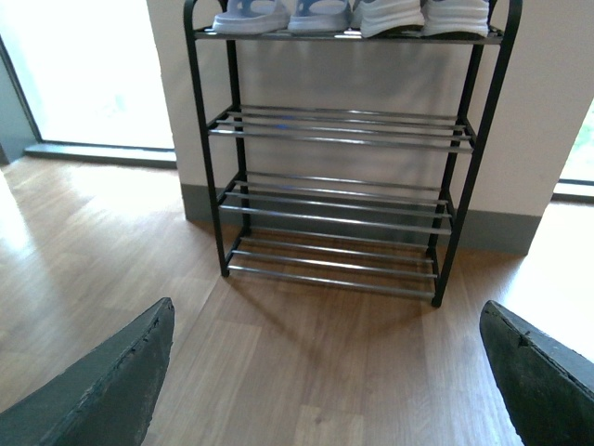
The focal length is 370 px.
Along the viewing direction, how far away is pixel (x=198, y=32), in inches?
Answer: 24.4 inches
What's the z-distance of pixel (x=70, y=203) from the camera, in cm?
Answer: 123.6 centimeters
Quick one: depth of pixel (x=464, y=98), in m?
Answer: 0.765 meters
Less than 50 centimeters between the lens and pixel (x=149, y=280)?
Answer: No
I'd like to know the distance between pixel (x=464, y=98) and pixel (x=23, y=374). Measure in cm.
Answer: 101.6 centimeters
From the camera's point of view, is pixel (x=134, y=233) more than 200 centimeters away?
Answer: No
